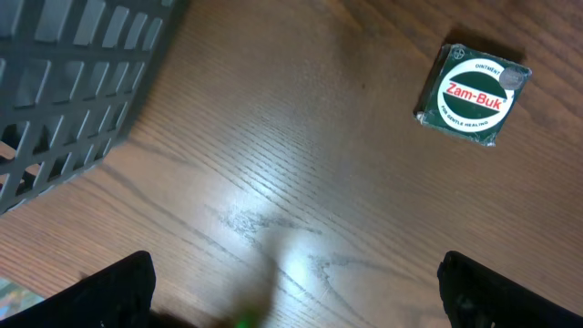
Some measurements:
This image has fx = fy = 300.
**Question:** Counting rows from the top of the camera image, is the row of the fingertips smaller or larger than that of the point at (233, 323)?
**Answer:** smaller

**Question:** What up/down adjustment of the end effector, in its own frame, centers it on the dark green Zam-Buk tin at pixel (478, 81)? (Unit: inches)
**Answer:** 1.2 up

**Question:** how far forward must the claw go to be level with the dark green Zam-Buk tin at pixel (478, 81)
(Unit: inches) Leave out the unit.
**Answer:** 6.3

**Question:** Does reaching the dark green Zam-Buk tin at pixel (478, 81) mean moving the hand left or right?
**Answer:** right

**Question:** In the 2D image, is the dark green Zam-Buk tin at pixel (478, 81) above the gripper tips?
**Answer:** yes

